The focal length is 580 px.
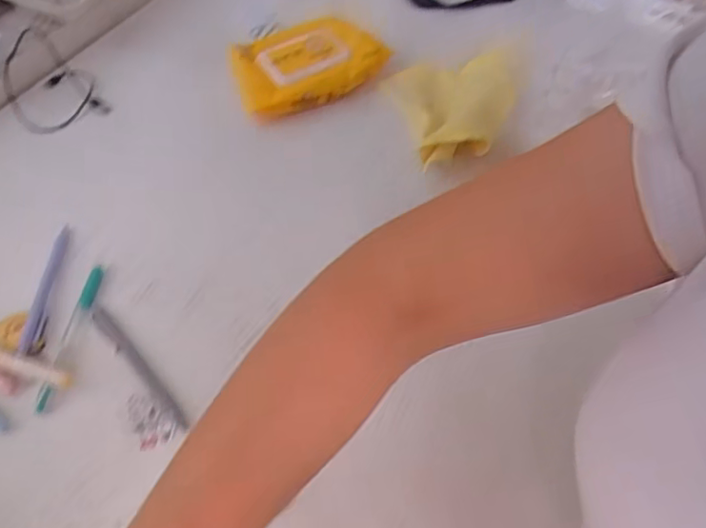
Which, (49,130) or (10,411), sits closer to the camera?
(10,411)

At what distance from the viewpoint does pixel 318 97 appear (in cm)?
63.1

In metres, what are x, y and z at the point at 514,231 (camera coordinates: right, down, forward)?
(0.073, -0.015, 0.274)

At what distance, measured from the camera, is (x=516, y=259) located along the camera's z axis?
0.906ft

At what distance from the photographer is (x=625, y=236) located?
0.261m

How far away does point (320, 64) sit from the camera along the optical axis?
63.7cm

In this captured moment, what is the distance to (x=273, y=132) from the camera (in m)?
0.623

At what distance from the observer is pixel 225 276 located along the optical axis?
51.2cm

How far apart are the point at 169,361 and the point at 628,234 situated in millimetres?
333

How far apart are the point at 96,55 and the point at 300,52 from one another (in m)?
0.261

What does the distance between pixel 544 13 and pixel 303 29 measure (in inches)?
12.62

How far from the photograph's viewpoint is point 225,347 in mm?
455

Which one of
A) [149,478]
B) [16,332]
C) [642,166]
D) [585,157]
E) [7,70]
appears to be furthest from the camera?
[7,70]

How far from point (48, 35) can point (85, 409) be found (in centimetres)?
46.4

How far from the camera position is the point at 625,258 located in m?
0.261

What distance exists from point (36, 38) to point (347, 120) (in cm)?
37.6

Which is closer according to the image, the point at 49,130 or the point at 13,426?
the point at 13,426

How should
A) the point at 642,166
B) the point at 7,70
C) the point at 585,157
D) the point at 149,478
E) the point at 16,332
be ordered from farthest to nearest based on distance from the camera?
the point at 7,70 → the point at 16,332 → the point at 149,478 → the point at 585,157 → the point at 642,166

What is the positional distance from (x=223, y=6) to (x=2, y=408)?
63.4cm

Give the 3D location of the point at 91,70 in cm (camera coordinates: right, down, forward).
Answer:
(-31.8, -23.5, 66.9)

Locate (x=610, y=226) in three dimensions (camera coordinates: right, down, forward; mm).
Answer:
(110, -17, 262)

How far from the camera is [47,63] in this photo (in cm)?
64.5
